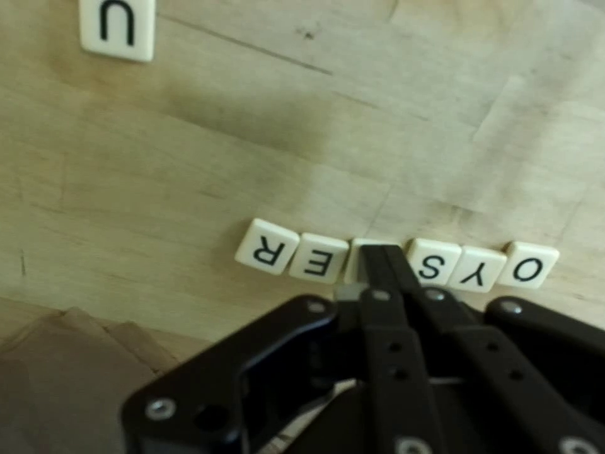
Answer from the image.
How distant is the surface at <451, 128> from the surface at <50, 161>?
Approximately 5.1 inches.

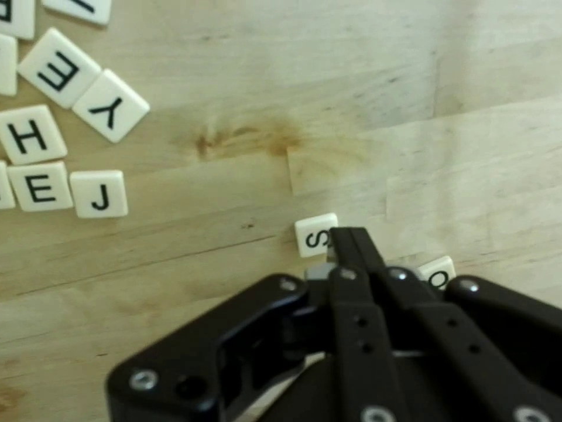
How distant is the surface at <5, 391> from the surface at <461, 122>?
Approximately 9.8 inches.

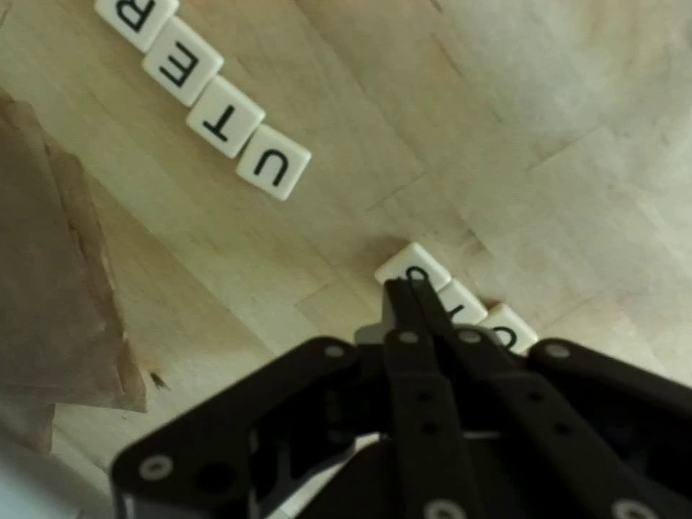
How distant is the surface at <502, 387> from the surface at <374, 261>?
Approximately 3.4 inches.

